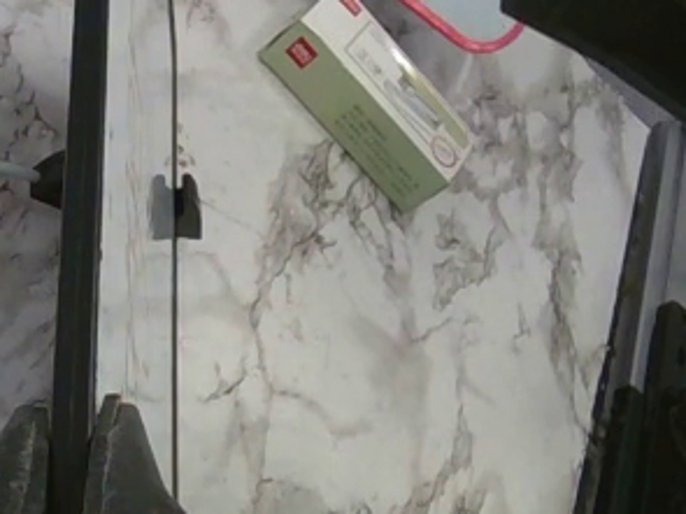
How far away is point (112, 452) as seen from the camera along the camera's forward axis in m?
0.118

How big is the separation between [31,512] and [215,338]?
0.315m

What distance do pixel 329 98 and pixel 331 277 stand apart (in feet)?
0.316

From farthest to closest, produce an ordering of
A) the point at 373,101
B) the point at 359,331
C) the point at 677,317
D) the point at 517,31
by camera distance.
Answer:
the point at 677,317 > the point at 517,31 > the point at 373,101 > the point at 359,331

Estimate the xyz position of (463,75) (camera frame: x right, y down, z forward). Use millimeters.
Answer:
(69, -110, 652)

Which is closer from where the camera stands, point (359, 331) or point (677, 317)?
point (359, 331)

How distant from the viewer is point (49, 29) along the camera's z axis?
426mm

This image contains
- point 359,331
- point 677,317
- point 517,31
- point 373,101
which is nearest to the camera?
point 359,331

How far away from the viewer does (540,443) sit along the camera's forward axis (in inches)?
21.10

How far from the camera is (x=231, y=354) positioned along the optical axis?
0.414m

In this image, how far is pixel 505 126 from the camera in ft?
2.165

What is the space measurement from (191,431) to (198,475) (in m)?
0.017

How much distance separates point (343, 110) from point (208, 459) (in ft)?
0.689

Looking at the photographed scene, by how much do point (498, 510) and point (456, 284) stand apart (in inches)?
4.71

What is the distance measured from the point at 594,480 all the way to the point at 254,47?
28.1cm

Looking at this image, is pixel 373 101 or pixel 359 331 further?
pixel 373 101

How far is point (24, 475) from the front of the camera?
10.7 cm

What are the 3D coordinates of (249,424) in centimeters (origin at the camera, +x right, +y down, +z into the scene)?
(-3.8, 6.7, 40.3)

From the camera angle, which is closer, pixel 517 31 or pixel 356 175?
pixel 356 175

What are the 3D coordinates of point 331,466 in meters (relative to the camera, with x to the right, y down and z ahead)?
(-0.006, 0.087, 0.425)

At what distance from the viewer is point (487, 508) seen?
484 millimetres

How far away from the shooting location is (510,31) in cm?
59.0

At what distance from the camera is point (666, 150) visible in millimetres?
788
